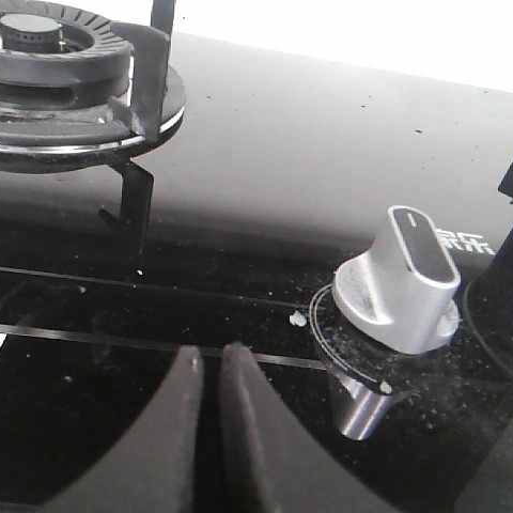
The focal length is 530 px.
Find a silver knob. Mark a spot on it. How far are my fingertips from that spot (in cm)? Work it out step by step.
Where the fingertips would meet: at (213, 384), depth ≈ 11.6 cm
Silver knob: at (393, 291), depth ≈ 16.8 cm
Forward = object depth − fingertip depth = 16.8 − 11.6 = 5.2 cm
Right of the fingertips ≈ 5.7 cm
Down from the fingertips ≈ -1.5 cm
Total distance = √(forward² + right² + down²) = √(5.2² + 5.7² + (-1.5)²) = 7.9 cm
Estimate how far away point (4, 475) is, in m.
0.130
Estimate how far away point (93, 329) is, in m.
0.175
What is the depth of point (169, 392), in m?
0.090
